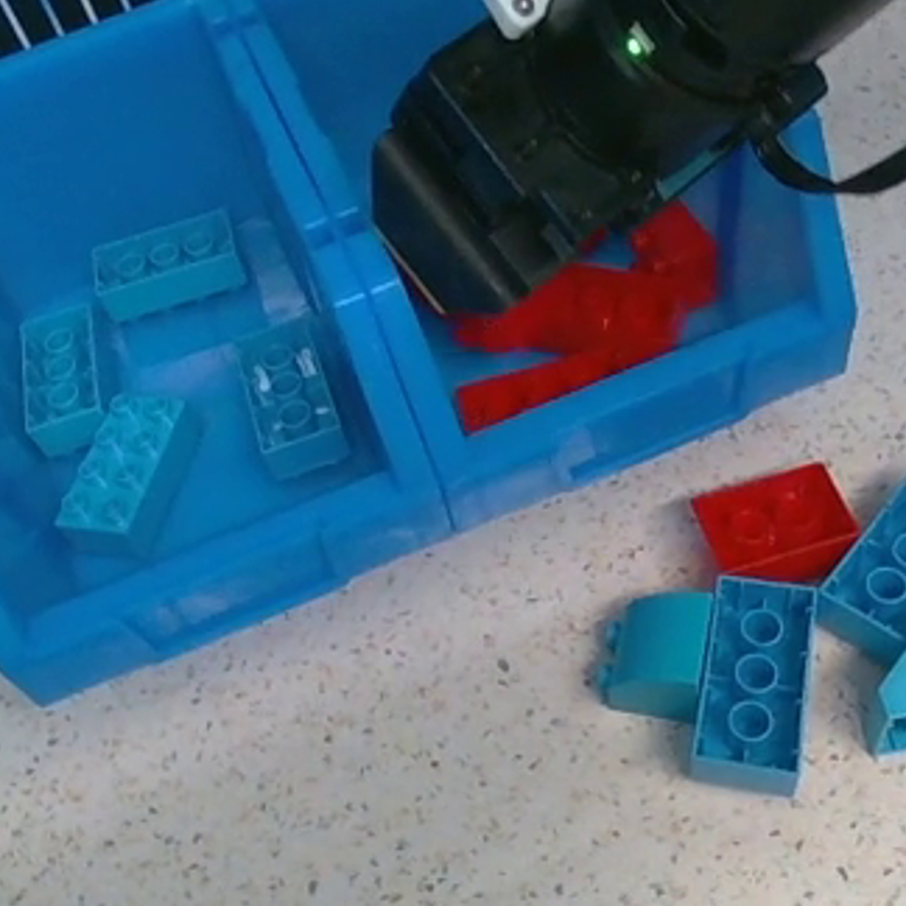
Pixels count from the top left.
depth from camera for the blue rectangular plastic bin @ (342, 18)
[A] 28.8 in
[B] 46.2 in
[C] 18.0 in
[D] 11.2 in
C
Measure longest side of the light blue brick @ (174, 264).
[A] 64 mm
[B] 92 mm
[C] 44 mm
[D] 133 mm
A
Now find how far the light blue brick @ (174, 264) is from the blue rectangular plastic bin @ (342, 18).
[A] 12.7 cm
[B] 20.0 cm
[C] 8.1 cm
A
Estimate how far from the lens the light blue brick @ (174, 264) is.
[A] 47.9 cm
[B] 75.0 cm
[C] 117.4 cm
A
